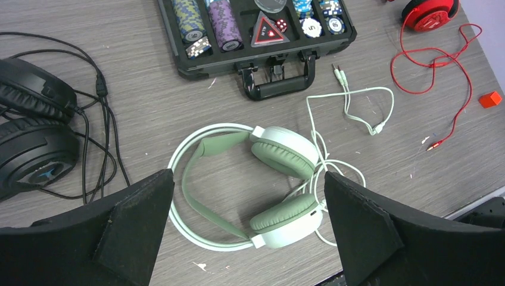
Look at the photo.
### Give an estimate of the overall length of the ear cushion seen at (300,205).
About 94 mm.

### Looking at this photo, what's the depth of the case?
398 mm.

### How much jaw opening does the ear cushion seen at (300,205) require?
That'd be about 30 mm.

